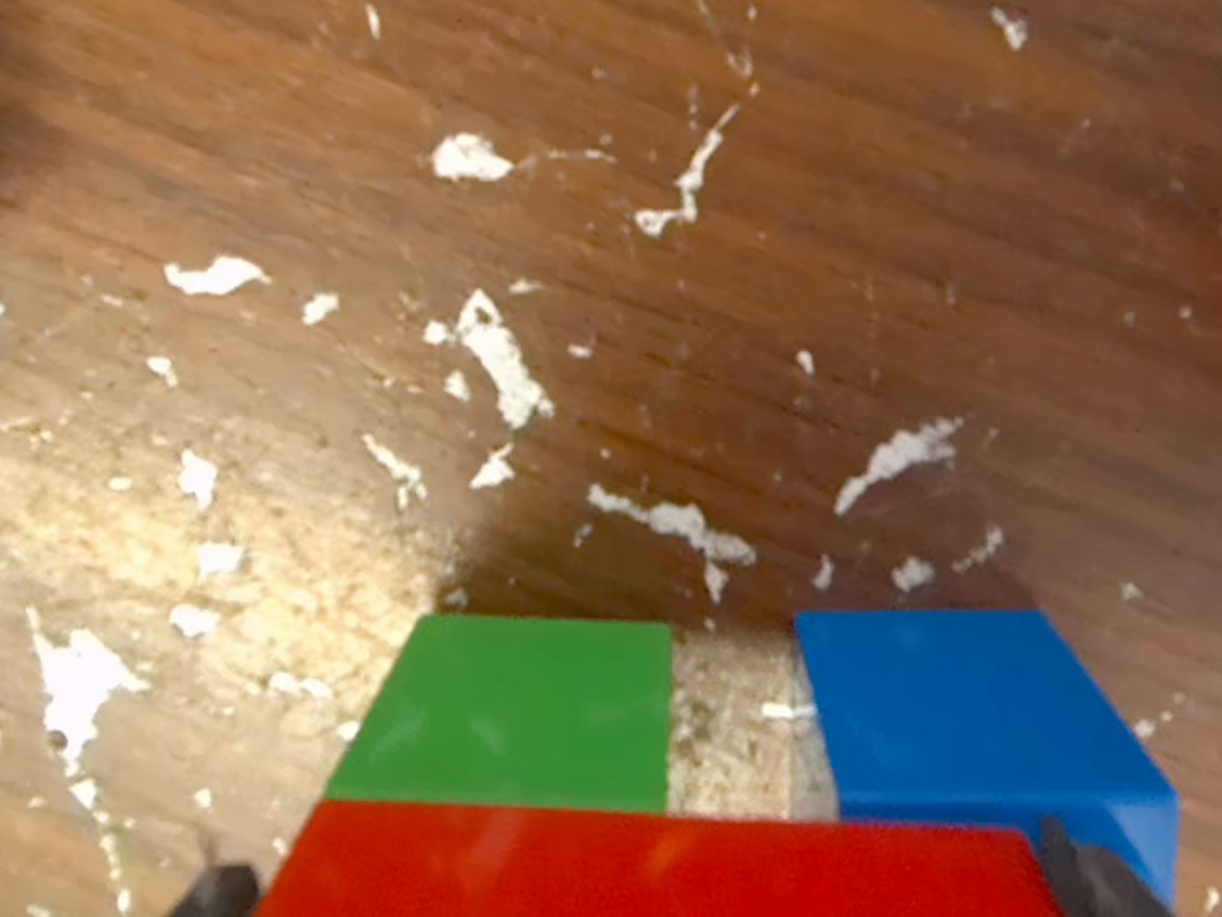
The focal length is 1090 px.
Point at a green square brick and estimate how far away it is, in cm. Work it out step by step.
Position in the image: (524, 709)
Endpoints: (371, 706), (670, 718)
Size in the image = sqrt((670 - 371)**2 + (718 - 706)**2) = 299 px
Physical size ~ 3.1 cm
Depth = focal length * physical size / size in the image = 1090 * 3.1 / 299 = 11.3 cm
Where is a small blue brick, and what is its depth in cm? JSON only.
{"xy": [967, 722], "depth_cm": 11.4}
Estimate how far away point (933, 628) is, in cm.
13.3
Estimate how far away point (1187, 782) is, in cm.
14.0
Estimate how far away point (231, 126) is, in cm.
13.0
